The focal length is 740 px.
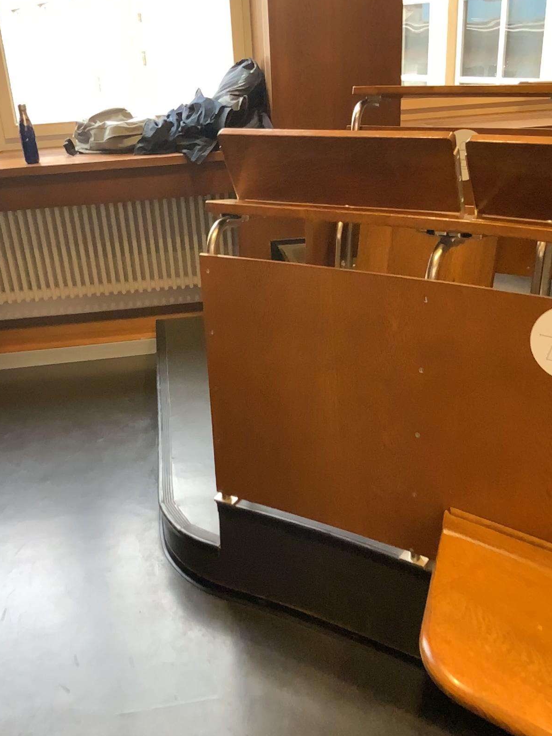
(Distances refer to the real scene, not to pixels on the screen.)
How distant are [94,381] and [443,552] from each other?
2358mm

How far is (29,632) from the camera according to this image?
1999 millimetres

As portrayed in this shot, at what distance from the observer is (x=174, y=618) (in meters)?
2.03

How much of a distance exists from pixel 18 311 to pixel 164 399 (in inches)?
57.5

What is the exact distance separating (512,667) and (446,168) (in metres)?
0.91

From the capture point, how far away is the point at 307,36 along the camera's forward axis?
10.9 feet

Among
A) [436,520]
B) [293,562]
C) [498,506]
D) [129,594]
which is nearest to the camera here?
[498,506]

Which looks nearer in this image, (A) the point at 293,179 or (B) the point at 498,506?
(B) the point at 498,506

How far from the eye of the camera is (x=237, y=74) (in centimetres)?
350

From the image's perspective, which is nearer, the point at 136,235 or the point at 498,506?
the point at 498,506

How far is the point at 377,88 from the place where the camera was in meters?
3.43

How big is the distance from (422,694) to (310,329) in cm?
90

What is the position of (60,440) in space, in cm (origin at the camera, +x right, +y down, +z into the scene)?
(-88, 30, 299)

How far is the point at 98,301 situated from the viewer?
4011 mm

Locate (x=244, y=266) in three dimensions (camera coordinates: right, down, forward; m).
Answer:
(-0.07, -0.23, 1.65)

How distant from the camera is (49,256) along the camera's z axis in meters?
3.85

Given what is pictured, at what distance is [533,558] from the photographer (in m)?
1.44

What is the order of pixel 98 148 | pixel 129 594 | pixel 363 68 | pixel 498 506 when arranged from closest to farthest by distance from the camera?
pixel 498 506 < pixel 129 594 < pixel 363 68 < pixel 98 148

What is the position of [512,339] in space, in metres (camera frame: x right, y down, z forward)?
(0.44, -0.05, 1.38)

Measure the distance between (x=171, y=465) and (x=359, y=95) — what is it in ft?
6.52

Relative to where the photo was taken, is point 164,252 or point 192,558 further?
point 164,252

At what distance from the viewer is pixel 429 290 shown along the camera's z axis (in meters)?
1.43

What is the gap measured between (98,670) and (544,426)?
1.26m
